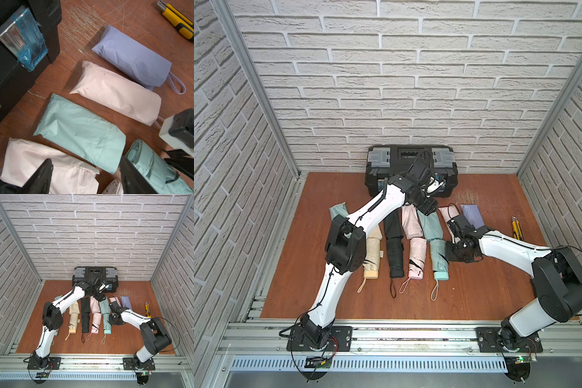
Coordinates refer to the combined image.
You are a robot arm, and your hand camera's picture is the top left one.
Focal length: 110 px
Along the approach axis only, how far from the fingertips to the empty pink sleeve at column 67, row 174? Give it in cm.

5.1 cm

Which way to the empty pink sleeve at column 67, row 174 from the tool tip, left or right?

left

